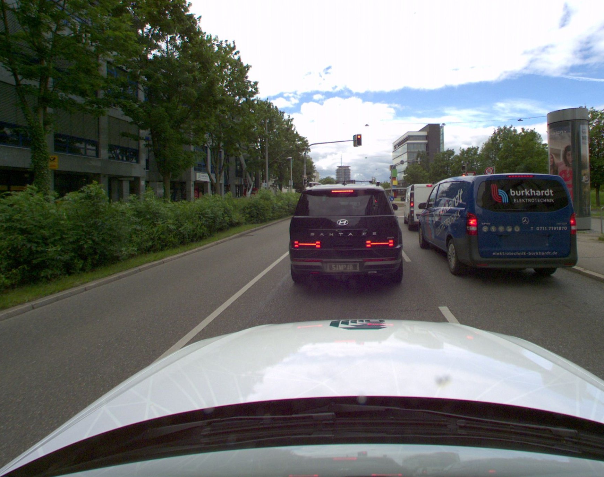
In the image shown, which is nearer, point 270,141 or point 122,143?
point 122,143

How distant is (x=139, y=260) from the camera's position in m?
9.08

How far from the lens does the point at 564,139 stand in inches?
455

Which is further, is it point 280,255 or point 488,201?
point 280,255

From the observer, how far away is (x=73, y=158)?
2018 cm

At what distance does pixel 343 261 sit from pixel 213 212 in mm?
9958

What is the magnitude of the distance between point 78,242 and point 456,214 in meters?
7.60

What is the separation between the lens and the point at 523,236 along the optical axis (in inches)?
201

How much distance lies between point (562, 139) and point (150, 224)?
15004mm

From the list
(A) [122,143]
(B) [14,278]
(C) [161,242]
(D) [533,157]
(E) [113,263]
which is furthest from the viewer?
(D) [533,157]

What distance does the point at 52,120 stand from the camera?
44.8 ft

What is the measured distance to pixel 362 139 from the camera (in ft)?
87.8

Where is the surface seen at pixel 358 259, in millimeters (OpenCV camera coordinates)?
(864, 292, 4958)

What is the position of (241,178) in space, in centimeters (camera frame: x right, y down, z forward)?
(-796, -832, 4717)

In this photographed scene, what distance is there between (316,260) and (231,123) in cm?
2389

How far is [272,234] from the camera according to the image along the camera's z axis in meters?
14.4

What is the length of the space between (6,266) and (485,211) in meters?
7.95

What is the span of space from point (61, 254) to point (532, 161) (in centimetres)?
4963

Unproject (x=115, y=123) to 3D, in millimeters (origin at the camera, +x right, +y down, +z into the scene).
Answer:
(-11884, -7446, 23132)

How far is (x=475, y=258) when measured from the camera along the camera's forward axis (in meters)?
5.14

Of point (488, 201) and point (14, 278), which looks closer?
point (488, 201)

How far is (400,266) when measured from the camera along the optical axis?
17.5ft

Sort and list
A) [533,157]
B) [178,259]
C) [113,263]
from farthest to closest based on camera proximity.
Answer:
[533,157], [178,259], [113,263]
